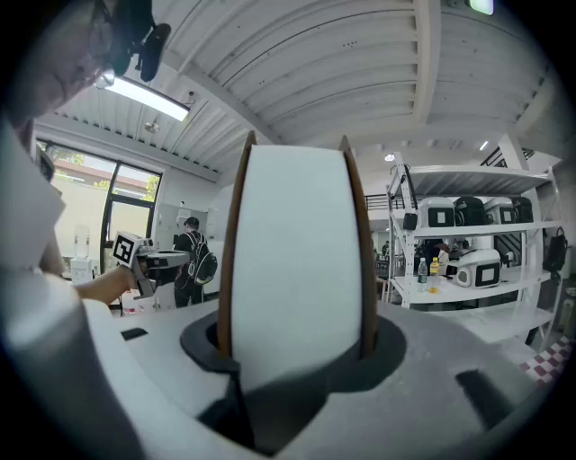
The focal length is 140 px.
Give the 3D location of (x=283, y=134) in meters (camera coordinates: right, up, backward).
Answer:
(-0.077, 1.360, -1.765)

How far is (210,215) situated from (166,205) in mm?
849

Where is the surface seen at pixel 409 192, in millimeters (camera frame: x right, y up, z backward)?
(796, 227, -710)

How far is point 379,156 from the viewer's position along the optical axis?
18.791 ft

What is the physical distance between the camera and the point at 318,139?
65.09 inches

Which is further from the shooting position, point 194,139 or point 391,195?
point 194,139

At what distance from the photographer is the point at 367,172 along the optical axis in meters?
6.12

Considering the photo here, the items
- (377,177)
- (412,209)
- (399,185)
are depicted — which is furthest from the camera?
(377,177)

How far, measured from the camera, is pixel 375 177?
5.91m

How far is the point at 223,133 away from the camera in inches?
66.20

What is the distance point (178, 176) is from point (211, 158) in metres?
0.81

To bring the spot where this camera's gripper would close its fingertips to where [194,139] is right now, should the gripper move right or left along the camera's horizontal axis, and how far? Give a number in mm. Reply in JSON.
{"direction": "left", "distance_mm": 1531}

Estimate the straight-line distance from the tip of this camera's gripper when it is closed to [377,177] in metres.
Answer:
7.67

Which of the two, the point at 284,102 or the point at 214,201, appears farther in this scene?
the point at 214,201

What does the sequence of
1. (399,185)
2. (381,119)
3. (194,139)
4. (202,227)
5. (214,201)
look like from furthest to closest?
(214,201), (202,227), (194,139), (381,119), (399,185)

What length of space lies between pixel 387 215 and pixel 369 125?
18.638 feet

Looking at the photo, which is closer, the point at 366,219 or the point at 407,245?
the point at 366,219

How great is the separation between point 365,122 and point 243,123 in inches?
58.79

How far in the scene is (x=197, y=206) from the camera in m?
2.66

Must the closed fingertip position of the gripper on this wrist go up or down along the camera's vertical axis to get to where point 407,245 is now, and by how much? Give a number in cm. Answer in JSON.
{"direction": "down", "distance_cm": 6.5}

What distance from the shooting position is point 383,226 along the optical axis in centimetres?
626.4

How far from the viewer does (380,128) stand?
4.007 feet

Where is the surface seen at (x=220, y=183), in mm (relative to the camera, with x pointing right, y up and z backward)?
(-1628, 1036, -2967)

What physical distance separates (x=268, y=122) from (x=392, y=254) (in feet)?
7.10

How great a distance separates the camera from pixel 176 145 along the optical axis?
1797 mm

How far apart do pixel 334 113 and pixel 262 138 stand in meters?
0.97

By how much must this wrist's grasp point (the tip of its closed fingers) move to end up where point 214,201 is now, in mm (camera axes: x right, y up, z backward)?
(-1783, 663, -2895)
